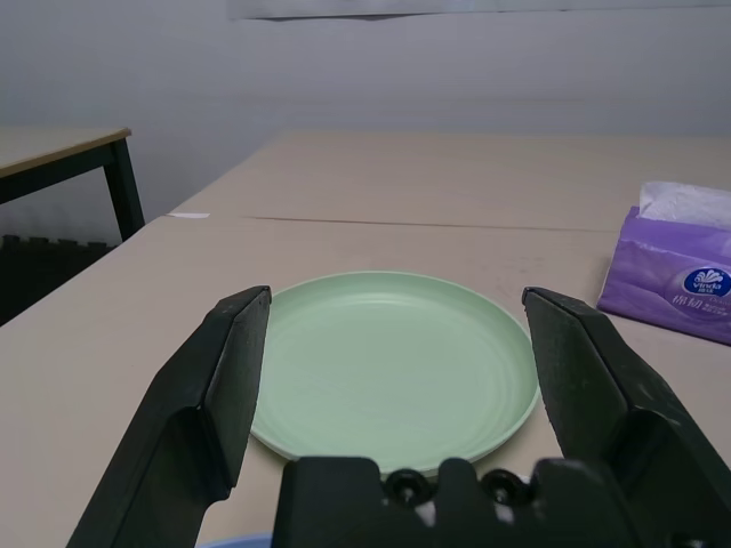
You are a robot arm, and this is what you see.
Pixel (321, 363) — depth?
291 mm

which is nearer, pixel (230, 159) or pixel (443, 182)
pixel (443, 182)

Tell me which of pixel (283, 125) and pixel (415, 256) sits nearer to the lens.
pixel (415, 256)

Report the depth value at pixel (40, 266).
1494 mm

What is the distance between the camera and pixel (235, 282)?
406 mm

Quick check: how far is pixel (40, 266) from pixel (321, 363)?
1610 mm

Not the pixel distance, the real one: how far is pixel (230, 159) from pixel (283, 125)?
241 mm

